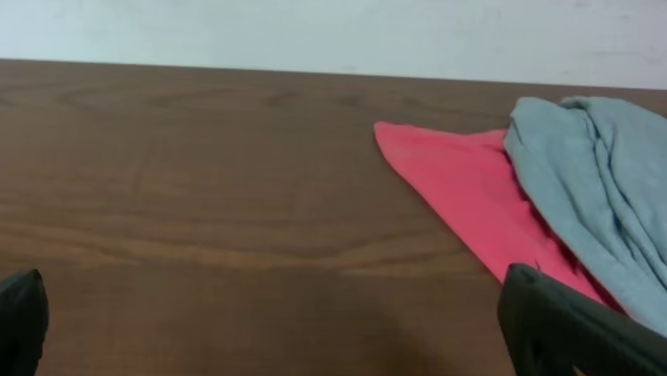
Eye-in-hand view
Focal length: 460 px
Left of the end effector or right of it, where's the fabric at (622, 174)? right
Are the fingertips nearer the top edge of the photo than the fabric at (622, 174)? no
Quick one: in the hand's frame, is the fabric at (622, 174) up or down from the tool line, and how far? 119 millimeters down
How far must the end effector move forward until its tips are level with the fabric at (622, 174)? 269 millimeters
